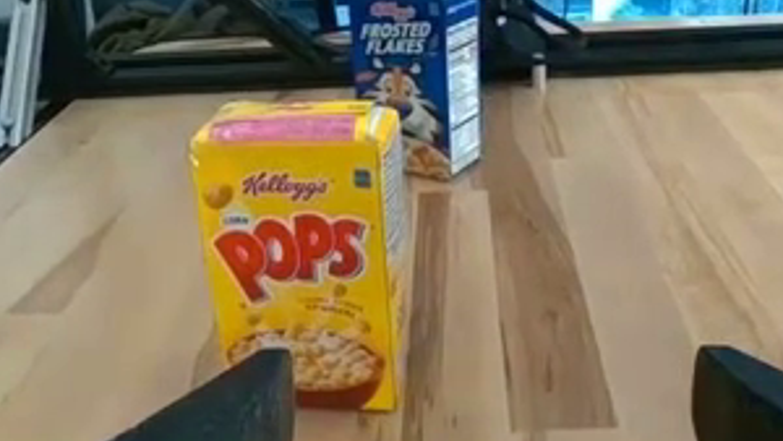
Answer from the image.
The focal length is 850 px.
- Would the yellow box at (298,186) make it through a 4 cm-wide passage? (yes/no)
= no
- Along the viewing direction, how far away is the blue cereal box at (416,27), in cm? Number only.
= 52.7
- Estimate the camera's range to the yellow box at (298,186). [cm] Number only.
= 31.7
